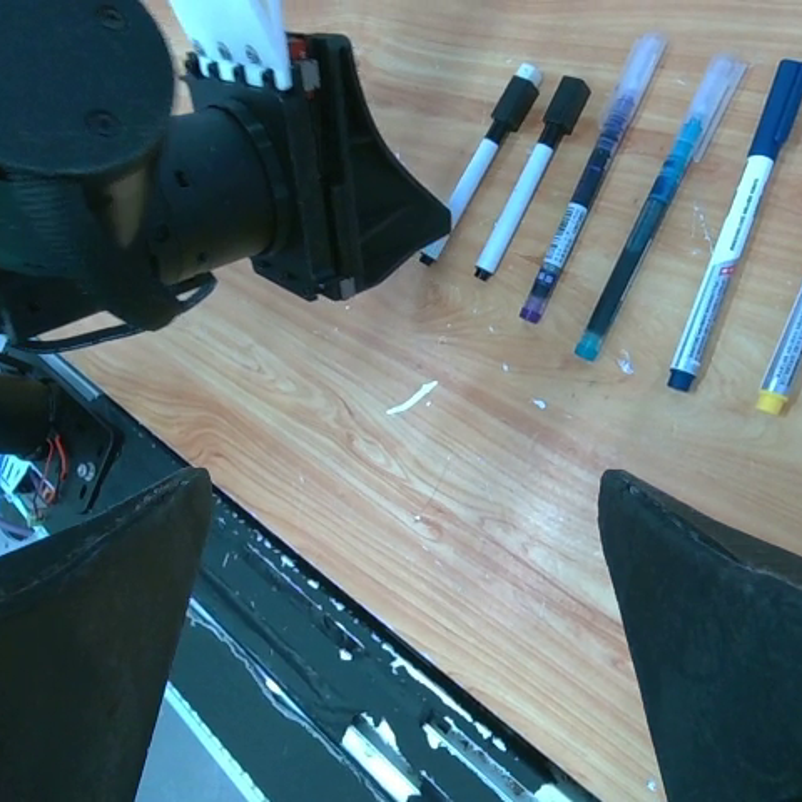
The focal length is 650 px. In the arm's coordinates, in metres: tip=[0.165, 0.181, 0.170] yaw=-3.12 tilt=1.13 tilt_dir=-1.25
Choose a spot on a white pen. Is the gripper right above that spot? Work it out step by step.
White pen: pixel (792, 74)
Where the gripper would land: (590, 499)
Offset right in the image ≈ 0.095 m
Offset up in the image ≈ 0.166 m
Image right, in the arm's axes = (cos(yaw), sin(yaw)) = (cos(-3.12), sin(-3.12)) = (-1.000, -0.022)
Image up, in the arm's axes = (-sin(yaw), cos(yaw)) = (0.022, -1.000)
Move = offset right · image right + offset up · image up = 0.095 · (-1.000, -0.022) + 0.166 · (0.022, -1.000) = (-0.091, -0.168) m
New position = tip + move = (0.165, 0.181) + (-0.091, -0.168) = (0.074, 0.013) m
Length of the move = √((-0.091)² + (-0.168)²) = 0.191 m
Lined up (within 0.02 m)? 0.191 ≥ 0.02, so no
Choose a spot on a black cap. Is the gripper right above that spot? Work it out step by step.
Black cap: pixel (570, 99)
Where the gripper would land: (590, 499)
Offset right in the image ≈ 0.004 m
Offset up in the image ≈ 0.188 m
Image right, in the arm's axes = (cos(yaw), sin(yaw)) = (cos(-3.12), sin(-3.12)) = (-1.000, -0.022)
Image up, in the arm's axes = (-sin(yaw), cos(yaw)) = (0.022, -1.000)
Move = offset right · image right + offset up · image up = 0.004 · (-1.000, -0.022) + 0.188 · (0.022, -1.000) = (0.000, -0.188) m
New position = tip + move = (0.165, 0.181) + (0.000, -0.188) = (0.165, -0.007) m
Length of the move = √(0.000² + (-0.188)²) = 0.188 m
Lined up (within 0.02 m)? 0.188 ≥ 0.02, so no
